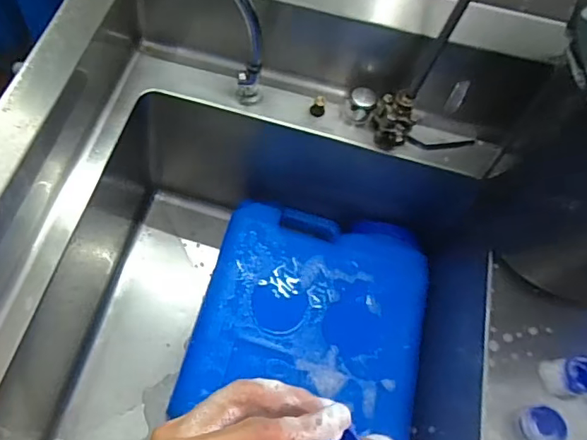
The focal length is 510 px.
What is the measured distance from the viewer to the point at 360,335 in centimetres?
75.1

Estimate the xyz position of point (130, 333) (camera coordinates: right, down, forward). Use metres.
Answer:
(-0.279, 0.192, 0.843)

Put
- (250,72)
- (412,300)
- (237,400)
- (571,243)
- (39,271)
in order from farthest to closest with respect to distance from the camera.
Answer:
(412,300), (250,72), (571,243), (39,271), (237,400)

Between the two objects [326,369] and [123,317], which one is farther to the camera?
[123,317]

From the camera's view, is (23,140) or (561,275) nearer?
(23,140)

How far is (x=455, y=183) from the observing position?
0.779 m

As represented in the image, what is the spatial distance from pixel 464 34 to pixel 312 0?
0.628 ft

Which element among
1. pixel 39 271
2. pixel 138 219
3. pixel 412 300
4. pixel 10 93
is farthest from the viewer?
pixel 138 219

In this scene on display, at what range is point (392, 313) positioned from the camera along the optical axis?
78.0 cm

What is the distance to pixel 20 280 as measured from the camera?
0.554 metres

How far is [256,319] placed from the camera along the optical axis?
73.9 centimetres

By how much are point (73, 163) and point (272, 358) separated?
0.377 meters

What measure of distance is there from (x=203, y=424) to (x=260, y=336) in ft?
1.568

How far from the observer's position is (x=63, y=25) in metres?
0.542

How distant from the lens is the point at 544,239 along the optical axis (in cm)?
64.9

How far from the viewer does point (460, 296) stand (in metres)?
0.810

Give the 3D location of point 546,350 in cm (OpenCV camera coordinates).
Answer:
(27.7, 14.7, 65.5)

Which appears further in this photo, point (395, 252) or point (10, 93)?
point (395, 252)

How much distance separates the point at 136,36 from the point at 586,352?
0.699m

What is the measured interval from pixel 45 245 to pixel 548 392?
1.954 ft

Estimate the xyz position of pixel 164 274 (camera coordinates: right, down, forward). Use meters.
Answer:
(-0.233, 0.098, 0.899)

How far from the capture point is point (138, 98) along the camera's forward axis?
705 millimetres

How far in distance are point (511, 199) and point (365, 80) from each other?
0.263 m
